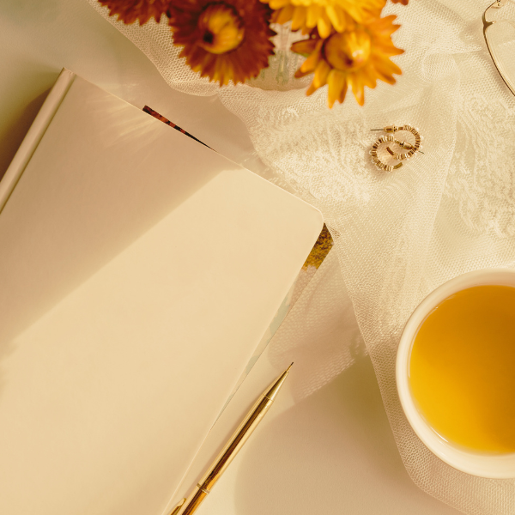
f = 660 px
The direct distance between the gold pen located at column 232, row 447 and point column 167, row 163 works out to 15.4 centimeters.
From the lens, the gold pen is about 35.0 centimeters away.
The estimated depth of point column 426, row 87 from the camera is 33.0 centimeters.
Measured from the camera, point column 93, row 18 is 32.5 centimeters away.
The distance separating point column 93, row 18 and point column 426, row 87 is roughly 16.8 centimeters.
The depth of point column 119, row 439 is 29.8 centimeters.
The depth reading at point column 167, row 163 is 30.3 centimeters.
